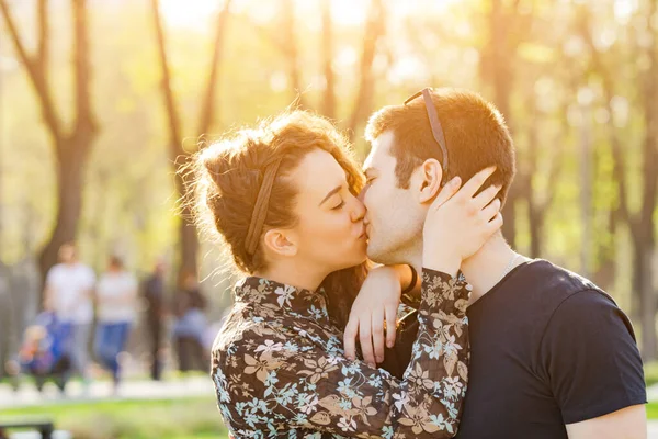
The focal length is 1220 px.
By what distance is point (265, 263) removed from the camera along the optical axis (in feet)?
13.6

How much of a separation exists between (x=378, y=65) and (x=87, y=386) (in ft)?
38.4

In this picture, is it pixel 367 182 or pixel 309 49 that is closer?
pixel 367 182

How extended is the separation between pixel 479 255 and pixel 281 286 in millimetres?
697

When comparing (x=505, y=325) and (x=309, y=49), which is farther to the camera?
(x=309, y=49)

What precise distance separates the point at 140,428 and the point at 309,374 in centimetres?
854

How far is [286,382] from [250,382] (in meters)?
0.12

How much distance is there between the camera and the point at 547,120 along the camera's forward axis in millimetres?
34438

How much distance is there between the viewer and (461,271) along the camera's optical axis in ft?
12.3

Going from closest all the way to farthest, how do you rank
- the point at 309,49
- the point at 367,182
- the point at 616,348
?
the point at 616,348 → the point at 367,182 → the point at 309,49

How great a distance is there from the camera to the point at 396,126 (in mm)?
3900

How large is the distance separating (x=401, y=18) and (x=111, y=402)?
13.9 m

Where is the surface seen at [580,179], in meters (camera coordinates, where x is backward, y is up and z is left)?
(-33.81, 1.11, -6.97)

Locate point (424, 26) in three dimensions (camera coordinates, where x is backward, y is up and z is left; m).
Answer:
(-27.20, 4.29, -2.14)

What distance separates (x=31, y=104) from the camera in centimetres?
4081

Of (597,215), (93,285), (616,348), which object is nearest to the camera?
(616,348)

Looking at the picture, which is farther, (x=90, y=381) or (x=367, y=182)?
(x=90, y=381)

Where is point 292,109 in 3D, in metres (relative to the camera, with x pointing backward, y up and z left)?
(-4.80, 0.43, 0.14)

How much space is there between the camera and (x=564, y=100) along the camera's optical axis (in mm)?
32312

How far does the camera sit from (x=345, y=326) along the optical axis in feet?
13.5

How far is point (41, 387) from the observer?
17266 mm

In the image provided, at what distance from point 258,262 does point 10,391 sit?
1542cm

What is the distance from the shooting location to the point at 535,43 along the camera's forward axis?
26203 mm
